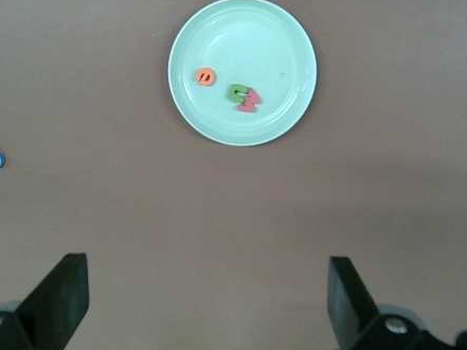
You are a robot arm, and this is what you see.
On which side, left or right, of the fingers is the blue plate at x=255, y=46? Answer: Right.
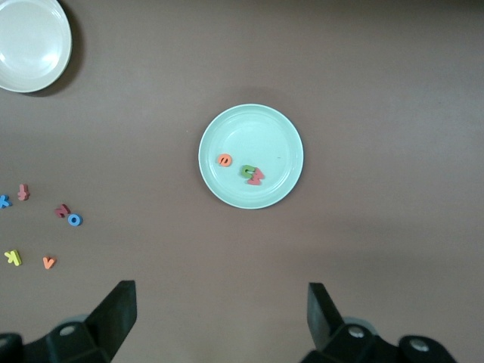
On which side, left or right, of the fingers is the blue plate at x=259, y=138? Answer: Right.
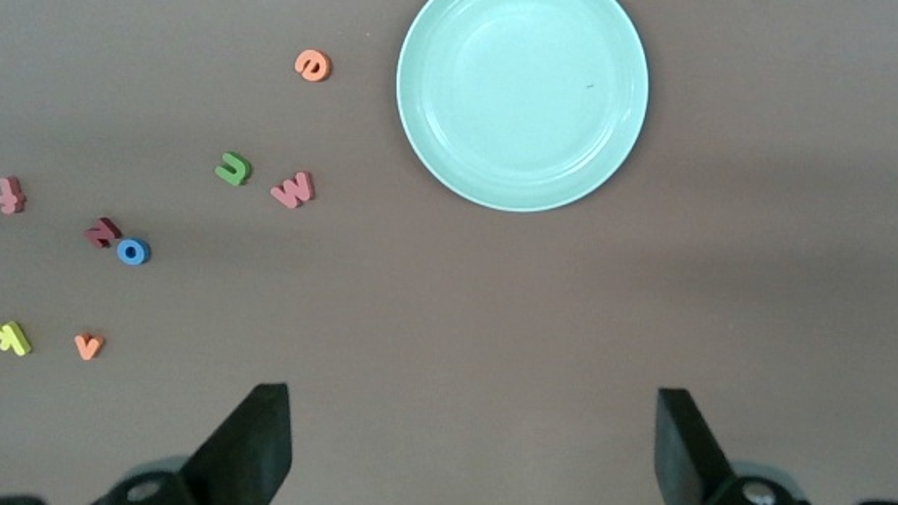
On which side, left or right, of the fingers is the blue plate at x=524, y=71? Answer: Right.
